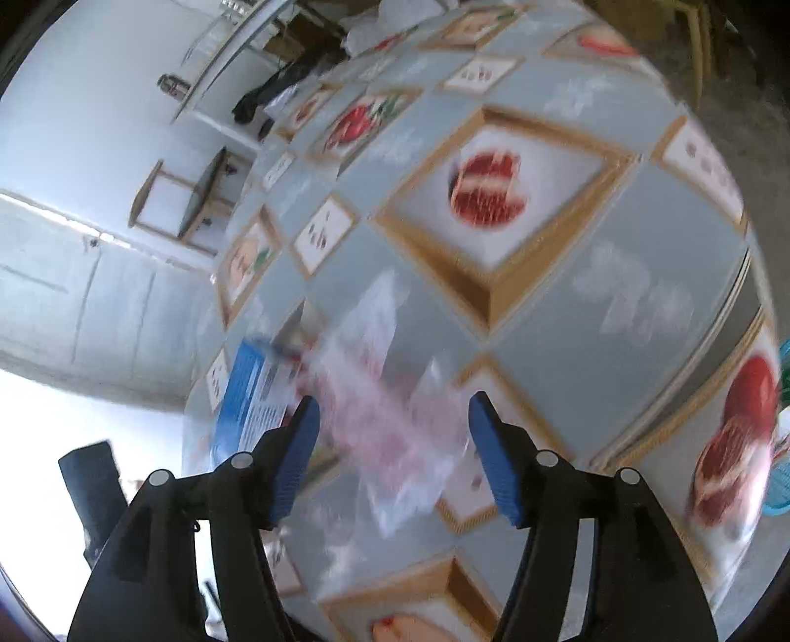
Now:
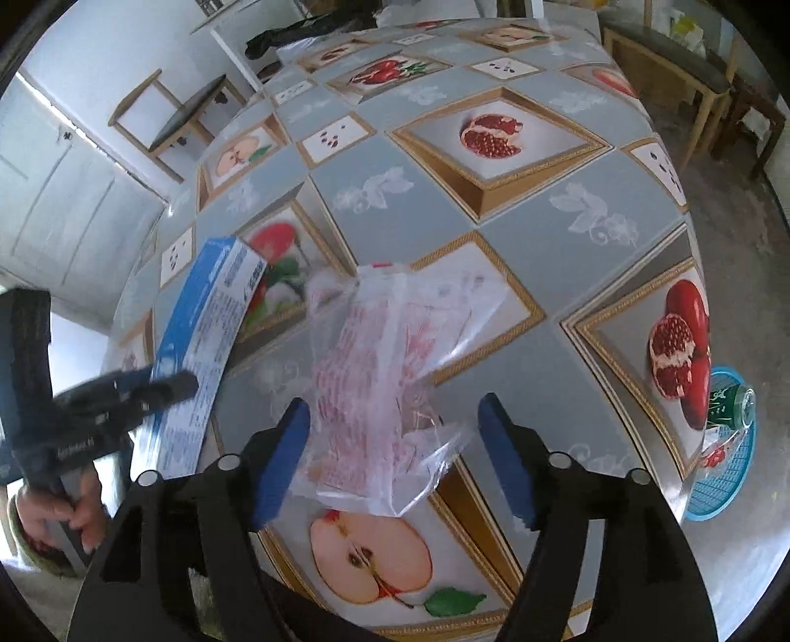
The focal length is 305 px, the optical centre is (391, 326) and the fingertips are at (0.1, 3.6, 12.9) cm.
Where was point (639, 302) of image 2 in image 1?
[692, 419]
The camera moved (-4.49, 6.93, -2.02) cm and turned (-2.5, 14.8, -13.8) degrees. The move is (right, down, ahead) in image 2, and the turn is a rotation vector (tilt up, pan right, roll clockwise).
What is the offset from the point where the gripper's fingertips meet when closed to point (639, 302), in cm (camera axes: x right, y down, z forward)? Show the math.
Match in image 1: (692, 419)
Lens distortion: too large to triangulate
Depth by eye ~ 11.9 cm
Right of the camera ~ 12.9 cm
Down from the camera ~ -1.2 cm
Offset = (right, down, depth) - fingertips = (12.9, -1.2, 11.9) - (0.1, 3.6, 12.9) = (12.8, -4.8, -1.0) cm
Is that point where the fingertips would close? no
